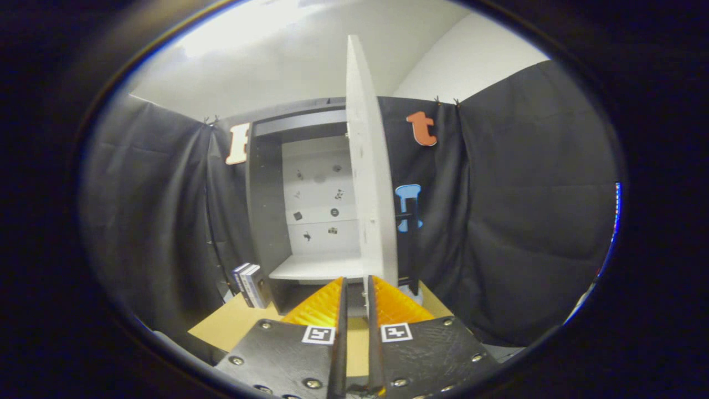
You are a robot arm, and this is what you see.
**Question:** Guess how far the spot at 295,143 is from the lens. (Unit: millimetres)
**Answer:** 826 millimetres

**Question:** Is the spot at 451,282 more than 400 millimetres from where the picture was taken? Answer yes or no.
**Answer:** yes

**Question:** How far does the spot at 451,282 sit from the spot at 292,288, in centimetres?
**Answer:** 104.9 centimetres

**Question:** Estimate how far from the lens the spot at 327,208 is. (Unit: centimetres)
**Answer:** 82.5 centimetres

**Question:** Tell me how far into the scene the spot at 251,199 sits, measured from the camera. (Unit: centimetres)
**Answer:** 51.2 centimetres

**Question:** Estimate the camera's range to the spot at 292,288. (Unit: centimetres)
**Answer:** 71.1 centimetres

